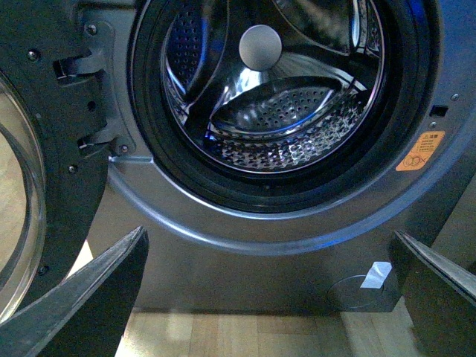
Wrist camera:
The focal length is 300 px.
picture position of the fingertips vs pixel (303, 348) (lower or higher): higher
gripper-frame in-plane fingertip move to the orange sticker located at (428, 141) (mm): 248 right; 84 down
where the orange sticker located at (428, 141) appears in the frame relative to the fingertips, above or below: above
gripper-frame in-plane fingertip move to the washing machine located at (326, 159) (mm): 141 right; 152 down
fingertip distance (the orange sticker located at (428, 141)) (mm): 392
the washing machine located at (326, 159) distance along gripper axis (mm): 379
